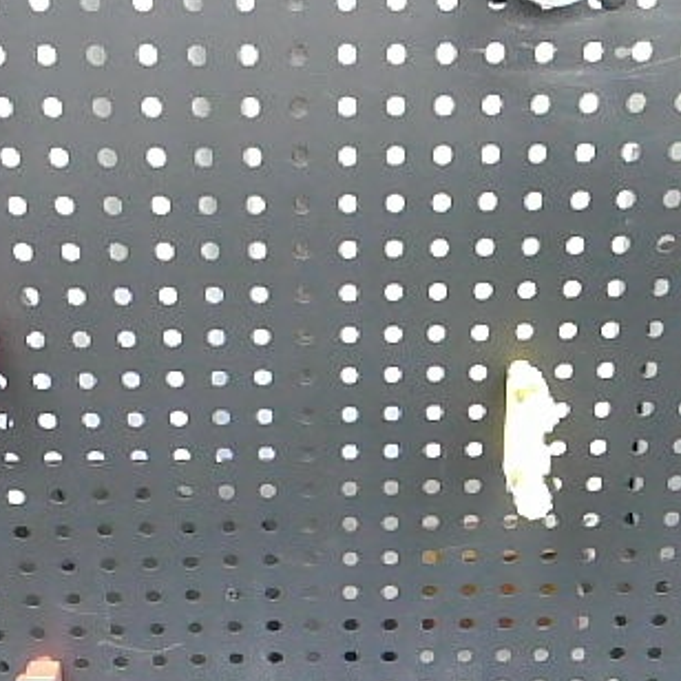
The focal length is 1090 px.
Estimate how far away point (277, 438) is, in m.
0.408
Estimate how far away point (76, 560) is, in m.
0.426
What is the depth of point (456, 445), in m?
0.412
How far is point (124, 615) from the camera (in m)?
0.438
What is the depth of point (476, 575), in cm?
43.6
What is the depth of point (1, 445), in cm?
40.3
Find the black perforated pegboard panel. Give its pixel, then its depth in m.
(164, 454), 0.408 m
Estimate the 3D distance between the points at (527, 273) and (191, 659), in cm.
20.8
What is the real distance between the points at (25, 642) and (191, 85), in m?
0.231
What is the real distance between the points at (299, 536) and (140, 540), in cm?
6.2
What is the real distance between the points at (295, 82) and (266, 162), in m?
0.027
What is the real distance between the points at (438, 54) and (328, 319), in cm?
9.6
